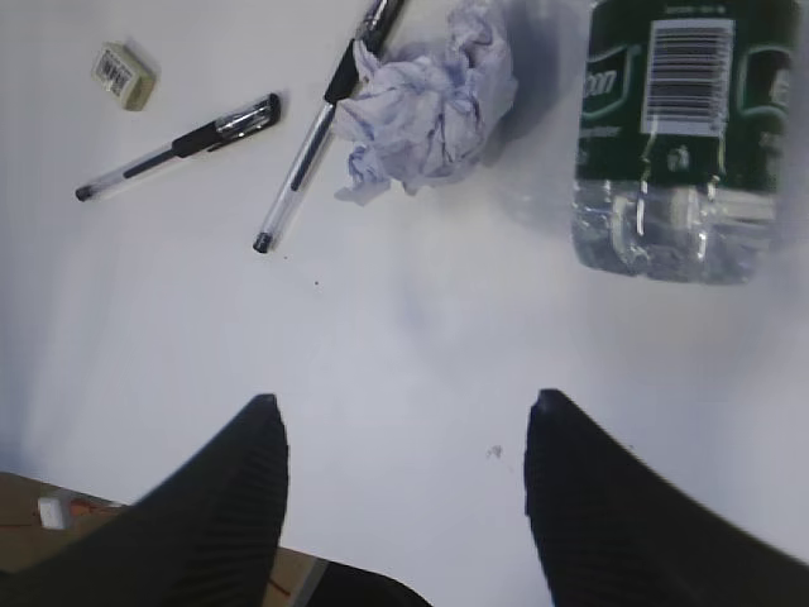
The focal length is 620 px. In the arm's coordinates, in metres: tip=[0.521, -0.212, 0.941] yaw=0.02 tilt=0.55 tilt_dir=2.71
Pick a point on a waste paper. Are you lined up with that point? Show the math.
Waste paper: pixel (430, 108)
Where the gripper would land: (573, 279)
Offset right in the picture ≈ -0.043 m
Offset up in the picture ≈ 0.065 m
Picture right, in the arm's axes = (cos(yaw), sin(yaw)) = (cos(0.02), sin(0.02)) = (1.000, 0.020)
Picture up, in the arm's axes = (-sin(yaw), cos(yaw)) = (-0.020, 1.000)
Move = offset right × picture right + offset up × picture up = -0.043 × (1.000, 0.020) + 0.065 × (-0.020, 1.000) = (-0.044, 0.064) m
Target = tip + move = (0.521, -0.212) + (-0.044, 0.064) = (0.477, -0.148) m
Distance to move = √((-0.044)² + 0.064²) = 0.078 m
Lined up (within 0.02 m)? 0.078 ≥ 0.02, so no
